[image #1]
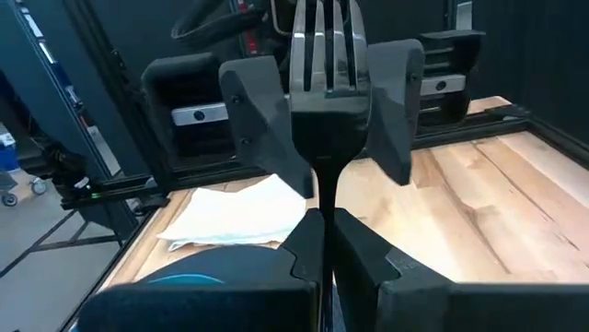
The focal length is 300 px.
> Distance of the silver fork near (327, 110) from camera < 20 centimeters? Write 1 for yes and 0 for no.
1
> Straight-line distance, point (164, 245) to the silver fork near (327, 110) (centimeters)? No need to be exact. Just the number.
49
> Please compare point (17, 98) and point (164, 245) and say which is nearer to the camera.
point (164, 245)
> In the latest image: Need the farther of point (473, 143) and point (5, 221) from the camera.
point (5, 221)
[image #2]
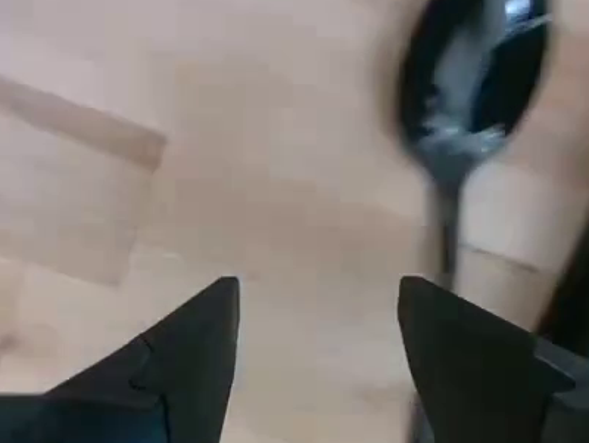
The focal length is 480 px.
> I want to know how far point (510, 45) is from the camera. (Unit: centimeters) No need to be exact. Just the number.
12
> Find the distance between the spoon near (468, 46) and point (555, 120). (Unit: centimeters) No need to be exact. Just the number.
4
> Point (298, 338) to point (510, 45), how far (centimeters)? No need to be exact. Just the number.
10
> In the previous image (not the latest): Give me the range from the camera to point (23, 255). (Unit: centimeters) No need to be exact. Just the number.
196
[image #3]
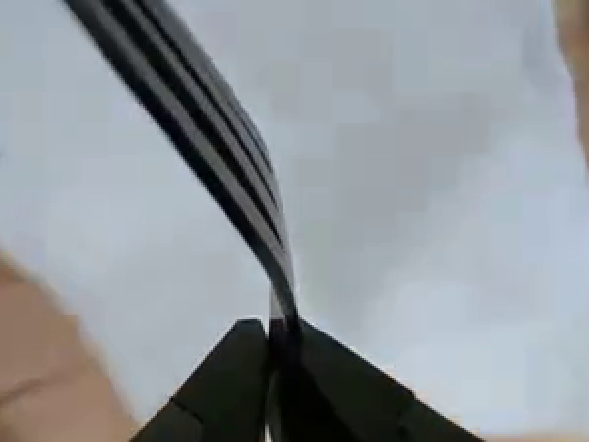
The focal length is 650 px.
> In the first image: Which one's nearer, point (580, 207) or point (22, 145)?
point (580, 207)
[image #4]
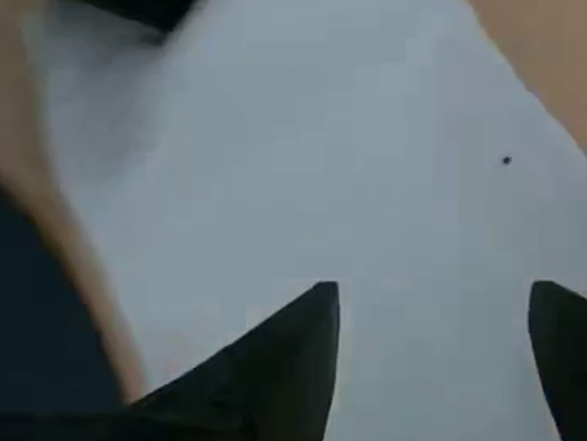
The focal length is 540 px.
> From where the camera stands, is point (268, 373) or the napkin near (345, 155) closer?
point (268, 373)
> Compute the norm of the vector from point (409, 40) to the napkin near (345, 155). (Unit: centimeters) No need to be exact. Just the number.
4
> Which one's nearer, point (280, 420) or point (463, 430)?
point (280, 420)
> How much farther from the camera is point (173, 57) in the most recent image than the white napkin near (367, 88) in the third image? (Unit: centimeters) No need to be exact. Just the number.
4
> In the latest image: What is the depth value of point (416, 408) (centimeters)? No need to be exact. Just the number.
15
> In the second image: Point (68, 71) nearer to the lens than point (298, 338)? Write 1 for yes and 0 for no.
1
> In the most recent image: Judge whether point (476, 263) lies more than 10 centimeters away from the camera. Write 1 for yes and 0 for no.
1
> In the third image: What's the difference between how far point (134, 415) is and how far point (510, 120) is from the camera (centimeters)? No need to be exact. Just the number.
5
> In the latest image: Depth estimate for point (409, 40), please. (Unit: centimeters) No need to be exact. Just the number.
17
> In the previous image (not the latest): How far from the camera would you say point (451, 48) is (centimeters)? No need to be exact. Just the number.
15
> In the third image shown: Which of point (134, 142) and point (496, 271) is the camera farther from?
point (496, 271)
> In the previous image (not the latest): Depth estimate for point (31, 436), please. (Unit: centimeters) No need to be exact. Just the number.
22
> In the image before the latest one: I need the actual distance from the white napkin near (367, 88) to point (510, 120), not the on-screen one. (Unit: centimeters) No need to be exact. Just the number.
4
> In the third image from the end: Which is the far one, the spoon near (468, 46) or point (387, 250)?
point (387, 250)
